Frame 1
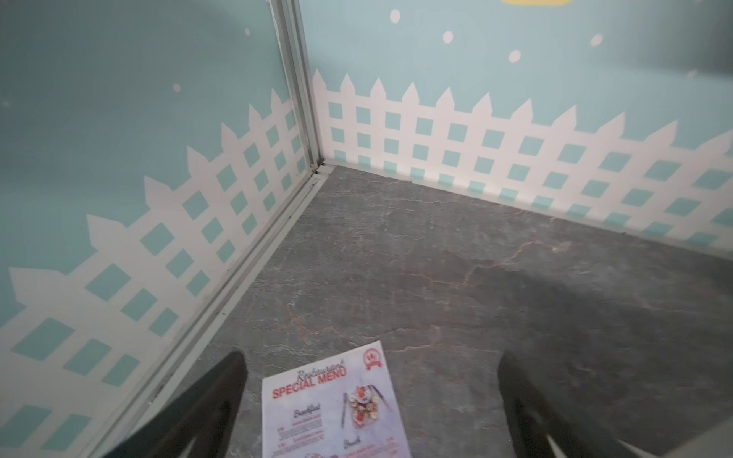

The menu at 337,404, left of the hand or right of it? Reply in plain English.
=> From what I can see, left.
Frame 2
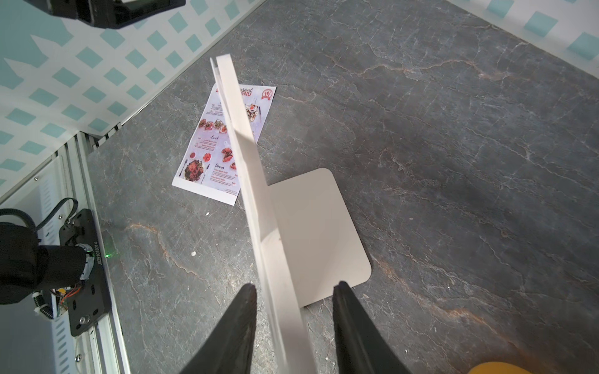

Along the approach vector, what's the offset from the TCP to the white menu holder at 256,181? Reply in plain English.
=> Something like 0.023 meters.
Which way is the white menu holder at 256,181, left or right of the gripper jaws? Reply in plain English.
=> left
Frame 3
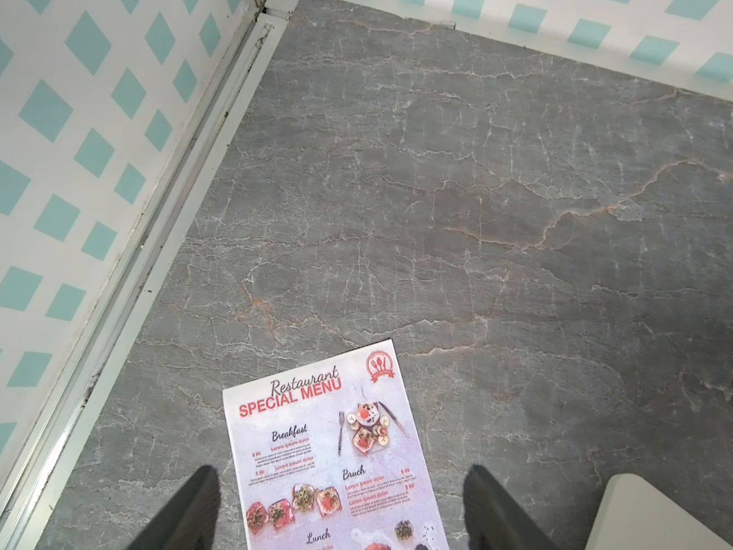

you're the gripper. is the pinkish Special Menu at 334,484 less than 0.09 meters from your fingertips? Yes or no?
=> no
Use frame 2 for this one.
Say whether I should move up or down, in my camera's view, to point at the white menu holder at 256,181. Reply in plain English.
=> Head up to aim at the white menu holder at 256,181.
